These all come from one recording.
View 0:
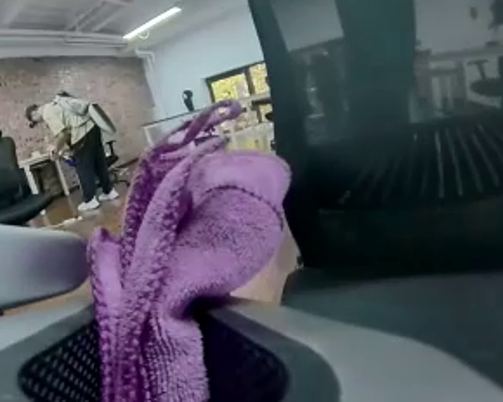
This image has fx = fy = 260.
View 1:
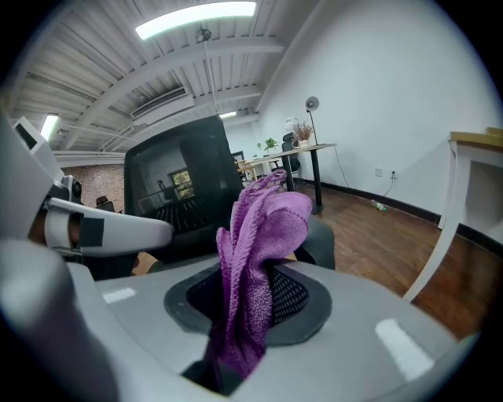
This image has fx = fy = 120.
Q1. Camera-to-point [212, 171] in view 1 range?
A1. It's about 40 cm away.

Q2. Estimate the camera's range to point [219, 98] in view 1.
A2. Its depth is about 265 cm.

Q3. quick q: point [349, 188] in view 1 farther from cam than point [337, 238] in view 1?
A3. yes

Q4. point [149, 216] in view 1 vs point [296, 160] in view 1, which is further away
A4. My answer is point [296, 160] in view 1.

